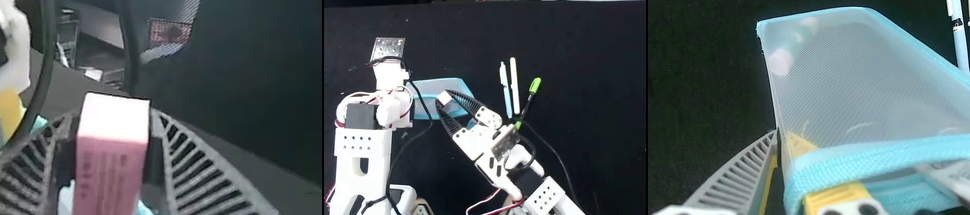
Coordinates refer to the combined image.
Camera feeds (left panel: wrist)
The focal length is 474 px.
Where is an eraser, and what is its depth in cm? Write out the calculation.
Location: (109, 190)
Opposite edges: (73, 190), (137, 200)
Size in the image = √((137 − 73)² + (200 − 190)²) = 65 px
Physical size ≈ 1.8 cm
Distance = focal length × physical size / size in the image = 474 × 1.8 / 65 = 13.1 cm
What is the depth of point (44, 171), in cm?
10.4
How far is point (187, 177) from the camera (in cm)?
10.1
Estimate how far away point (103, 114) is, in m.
0.13
